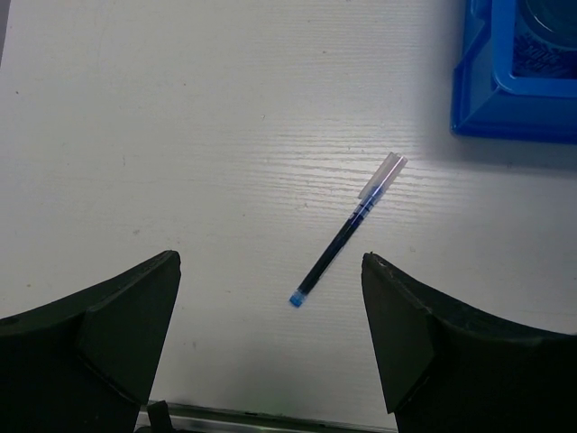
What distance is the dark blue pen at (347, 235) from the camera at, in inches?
Somewhere near 10.9 inches.
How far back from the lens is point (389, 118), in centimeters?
About 28.3 centimeters from the camera.
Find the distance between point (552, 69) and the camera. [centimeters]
22.8 centimeters, roughly.
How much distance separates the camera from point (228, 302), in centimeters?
About 28.2 centimeters from the camera.
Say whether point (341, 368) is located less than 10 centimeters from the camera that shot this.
no
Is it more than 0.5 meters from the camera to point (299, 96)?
no
